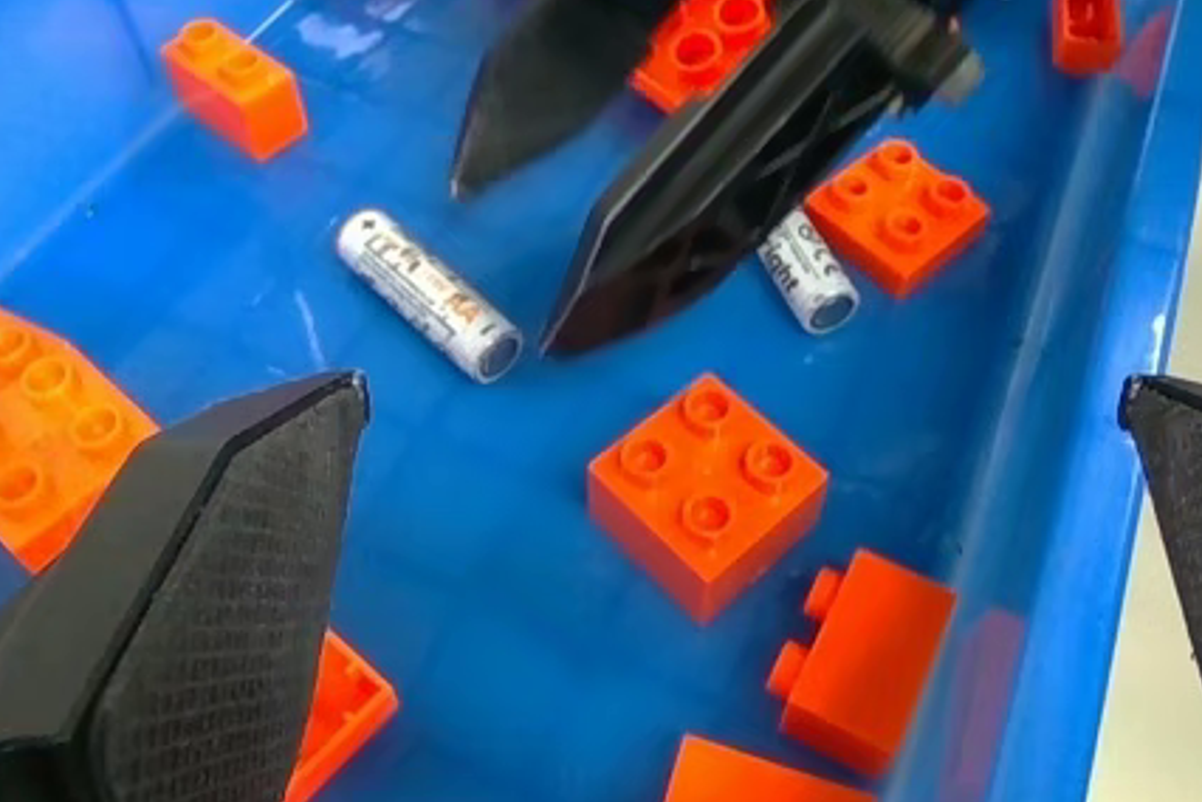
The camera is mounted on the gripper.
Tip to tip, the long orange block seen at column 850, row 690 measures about 1.3 inches.
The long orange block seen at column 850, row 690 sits 6.8 inches from the camera.
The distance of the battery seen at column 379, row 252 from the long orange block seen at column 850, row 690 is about 5.1 inches.
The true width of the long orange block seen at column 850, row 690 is 0.7 inches.
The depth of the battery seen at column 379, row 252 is 9.2 inches.
